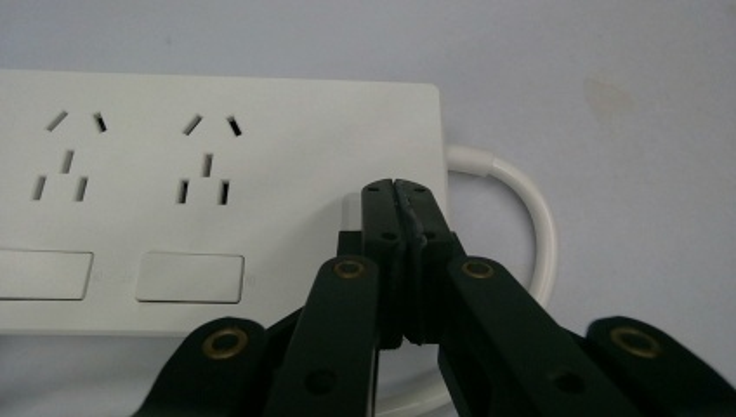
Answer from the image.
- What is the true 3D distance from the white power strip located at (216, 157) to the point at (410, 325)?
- Approximately 81 mm
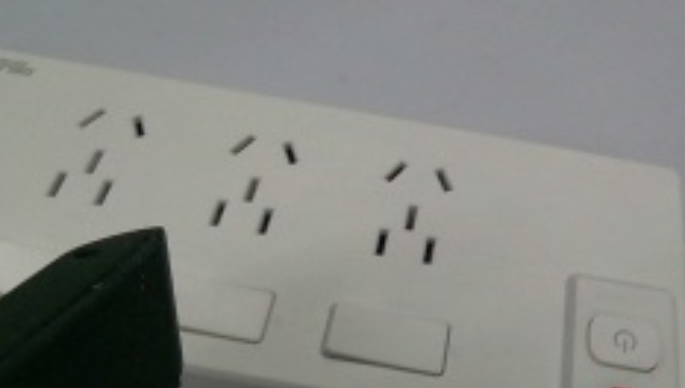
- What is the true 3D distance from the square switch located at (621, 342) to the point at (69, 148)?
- Approximately 159 mm
